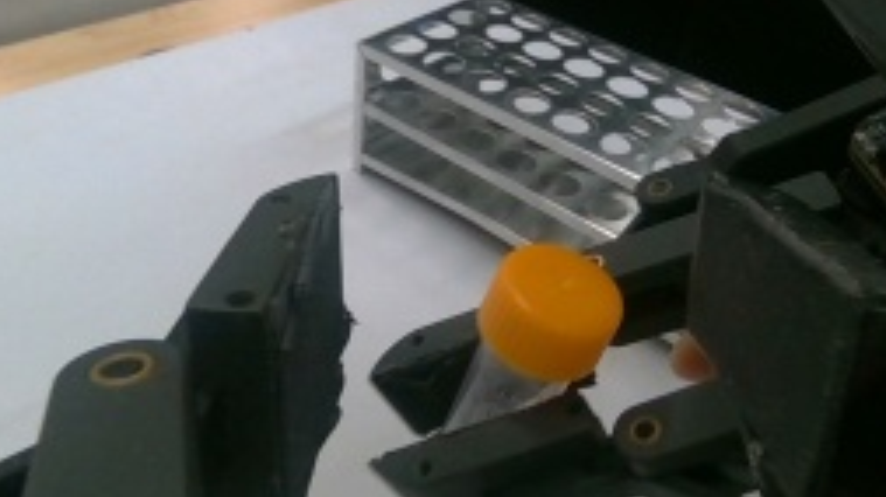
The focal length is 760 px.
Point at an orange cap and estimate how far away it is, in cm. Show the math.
Pixel: (551, 302)
Edges: (494, 284), (607, 341)
Apparent size = sqrt((607 - 494)^2 + (341 - 284)^2) = 127 px
Actual size ≈ 1.9 cm
Depth = focal length * actual size / apparent size = 760 * 1.9 / 127 = 11.4 cm
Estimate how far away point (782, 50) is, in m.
1.029
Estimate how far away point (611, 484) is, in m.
0.122
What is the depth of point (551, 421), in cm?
12.1
